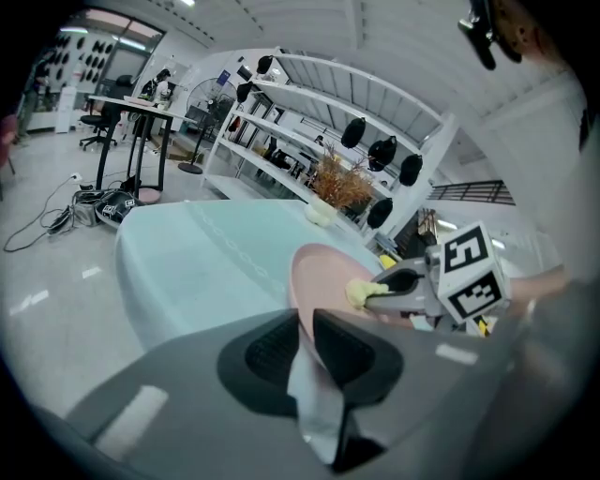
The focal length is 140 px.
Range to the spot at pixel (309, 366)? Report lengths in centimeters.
10.3
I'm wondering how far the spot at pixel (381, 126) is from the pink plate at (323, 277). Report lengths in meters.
1.268
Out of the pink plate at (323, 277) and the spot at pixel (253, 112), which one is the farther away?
spot at pixel (253, 112)
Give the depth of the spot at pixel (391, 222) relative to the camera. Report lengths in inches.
56.1
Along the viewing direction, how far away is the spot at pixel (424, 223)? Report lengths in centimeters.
401.3
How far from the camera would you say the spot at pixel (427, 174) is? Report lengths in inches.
45.9
